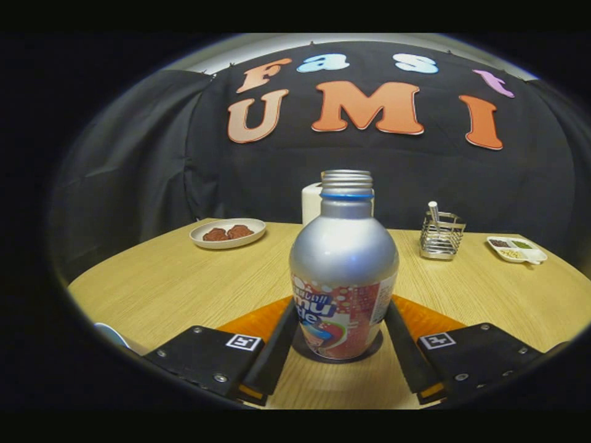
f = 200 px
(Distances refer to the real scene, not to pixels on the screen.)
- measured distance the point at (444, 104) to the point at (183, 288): 876 mm.
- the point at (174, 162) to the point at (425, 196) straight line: 1044 mm.
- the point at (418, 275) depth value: 275 mm.
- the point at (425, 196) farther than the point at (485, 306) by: 373 mm.
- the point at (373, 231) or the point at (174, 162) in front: The point at (373, 231).
